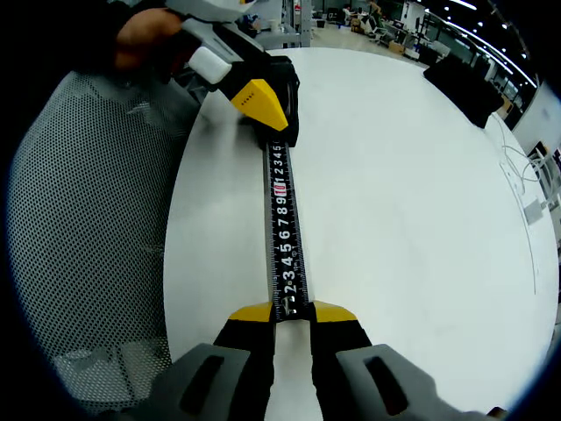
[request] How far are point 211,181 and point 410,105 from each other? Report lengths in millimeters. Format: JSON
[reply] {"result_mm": 331}
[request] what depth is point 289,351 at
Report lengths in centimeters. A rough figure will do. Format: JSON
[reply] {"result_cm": 11}
